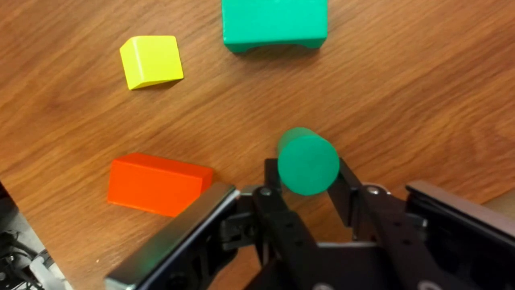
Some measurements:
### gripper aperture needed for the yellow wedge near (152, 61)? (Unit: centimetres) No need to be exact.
Approximately 4 cm

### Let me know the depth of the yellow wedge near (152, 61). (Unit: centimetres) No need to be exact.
Approximately 19 cm

